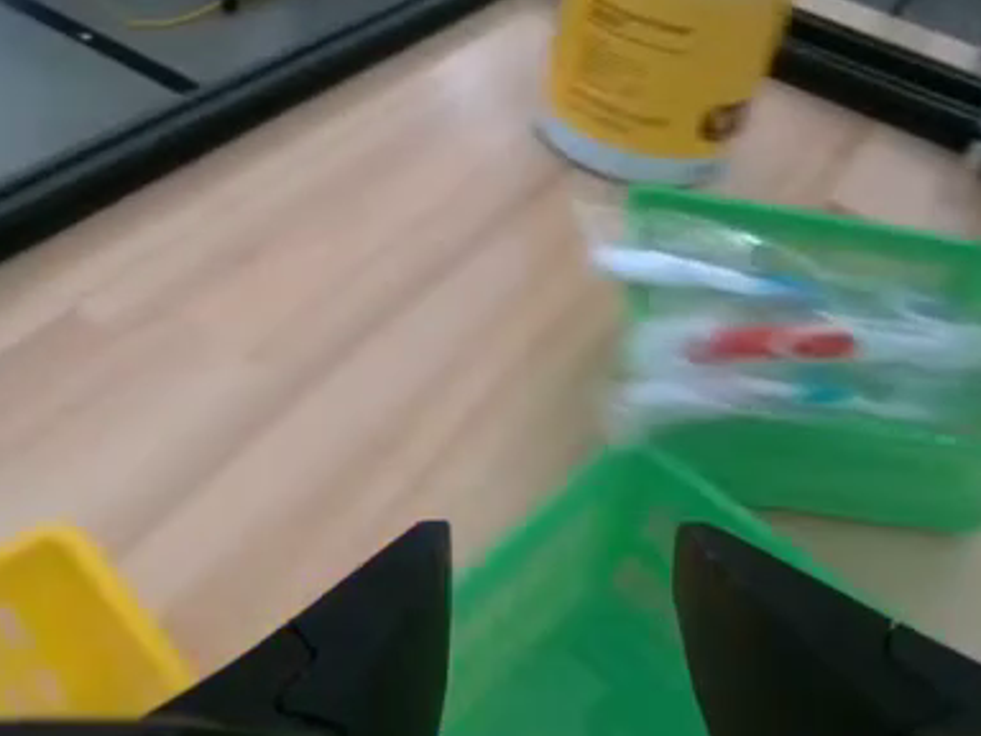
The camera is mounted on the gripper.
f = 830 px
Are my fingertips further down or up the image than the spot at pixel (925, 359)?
down
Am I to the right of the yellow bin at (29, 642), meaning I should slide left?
yes
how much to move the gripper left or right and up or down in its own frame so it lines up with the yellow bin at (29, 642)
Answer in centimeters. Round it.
12 to the left, 6 down
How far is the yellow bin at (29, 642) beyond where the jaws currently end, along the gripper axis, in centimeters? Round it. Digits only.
6
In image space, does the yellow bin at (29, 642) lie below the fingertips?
yes
